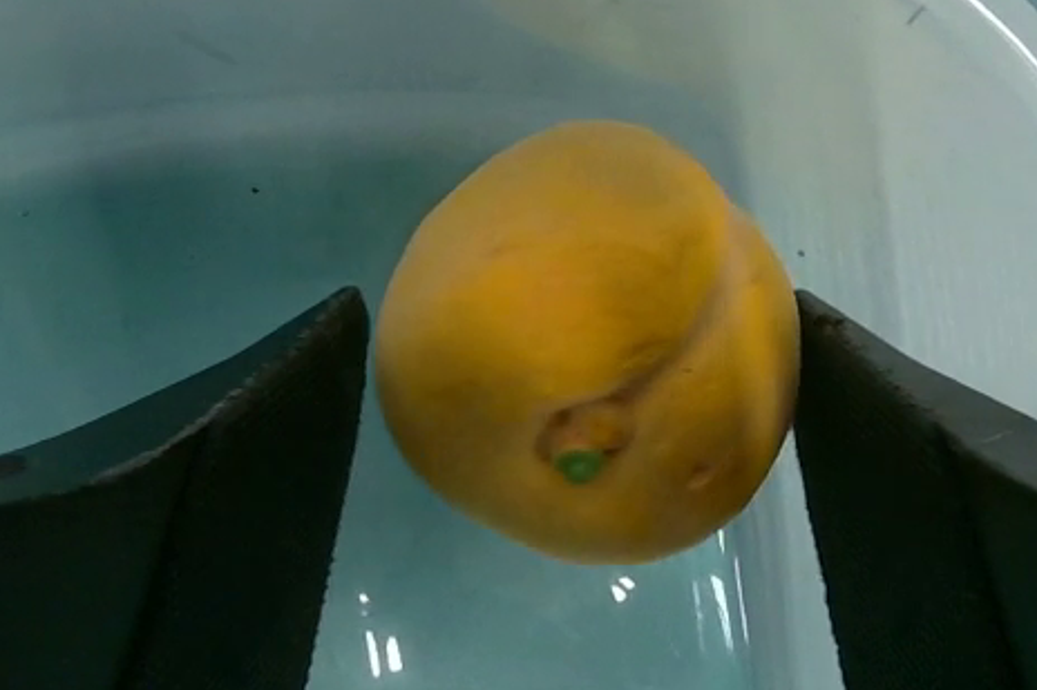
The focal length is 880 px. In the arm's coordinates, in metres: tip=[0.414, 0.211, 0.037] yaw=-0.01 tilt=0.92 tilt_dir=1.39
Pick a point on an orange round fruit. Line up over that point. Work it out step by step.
Orange round fruit: at (586, 329)
Where the gripper would land: (566, 365)
Offset right in the image ≈ -0.005 m (measured in the arm's xy plane; from this camera angle, the point appears right of the landing spot)
Offset up in the image ≈ 0.009 m
Image right, in the arm's axes = (cos(yaw), sin(yaw)) = (cos(-0.01), sin(-0.01)) = (1.000, -0.010)
Image up, in the arm's axes = (-sin(yaw), cos(yaw)) = (0.010, 1.000)
Move = offset right × image right + offset up × image up = -0.005 × (1.000, -0.010) + 0.009 × (0.010, 1.000) = (-0.005, 0.009) m
Goal = tip + move = (0.414, 0.211) + (-0.005, 0.009) = (0.409, 0.220) m
Length of the move = √((-0.005)² + 0.009²) = 0.010 m
Lined up to begin with (within 0.02 m)? 0.010 < 0.02, so yes
